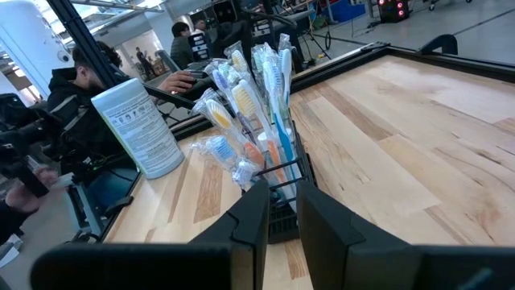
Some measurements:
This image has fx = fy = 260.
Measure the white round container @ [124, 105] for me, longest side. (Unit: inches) 8.3
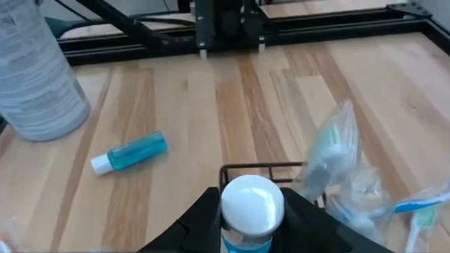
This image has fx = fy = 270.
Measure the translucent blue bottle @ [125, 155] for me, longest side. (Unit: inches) 3.6
